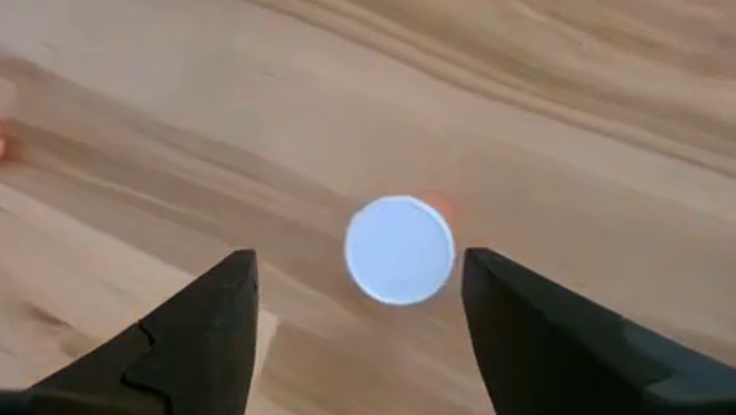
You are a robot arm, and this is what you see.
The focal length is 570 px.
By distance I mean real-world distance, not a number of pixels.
the spot at pixel (233, 108) to the spot at pixel (375, 322) straight line:
95 mm
the spot at pixel (696, 124) camera range:
182 mm
camera depth of the spot at pixel (375, 322):
210 mm
camera range to the spot at pixel (233, 108):
212 mm
distance from camera to the spot at pixel (728, 373):
67 mm
